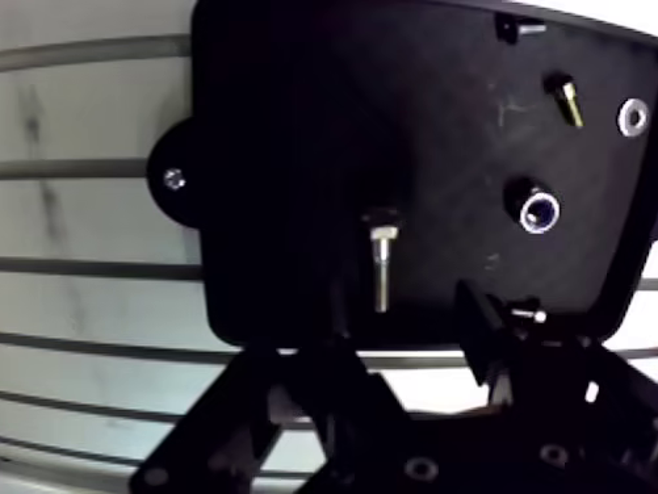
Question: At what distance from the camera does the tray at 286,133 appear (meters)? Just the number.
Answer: 0.186

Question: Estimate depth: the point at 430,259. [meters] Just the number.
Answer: 0.215

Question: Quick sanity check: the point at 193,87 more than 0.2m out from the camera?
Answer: No

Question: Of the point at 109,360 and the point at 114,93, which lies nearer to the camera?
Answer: point at 114,93

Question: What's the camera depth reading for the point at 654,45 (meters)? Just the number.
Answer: 0.160

